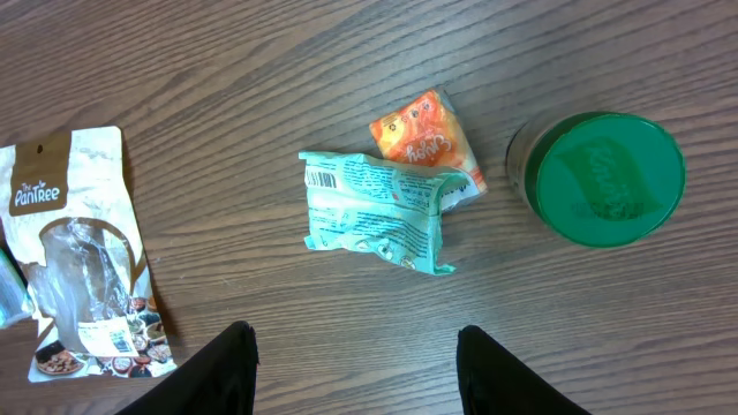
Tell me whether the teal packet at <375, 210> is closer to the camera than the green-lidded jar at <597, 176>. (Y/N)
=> N
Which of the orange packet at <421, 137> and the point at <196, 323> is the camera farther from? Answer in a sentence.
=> Measured from the camera, the farther of the orange packet at <421, 137> and the point at <196, 323> is the point at <196, 323>.
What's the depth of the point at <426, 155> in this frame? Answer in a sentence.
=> From where the picture was taken, the point at <426, 155> is about 9.6 in away.
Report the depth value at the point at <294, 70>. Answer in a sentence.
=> The distance from the camera to the point at <294, 70> is 10.9 in.
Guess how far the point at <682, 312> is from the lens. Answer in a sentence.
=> The point at <682, 312> has a depth from the camera of 10.4 in.
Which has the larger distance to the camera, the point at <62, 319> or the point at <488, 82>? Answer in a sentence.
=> Of the point at <62, 319> and the point at <488, 82>, the one with the larger depth is the point at <62, 319>.
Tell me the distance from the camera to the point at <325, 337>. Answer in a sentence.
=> From the viewpoint of this photo, the point at <325, 337> is 12.9 in away.
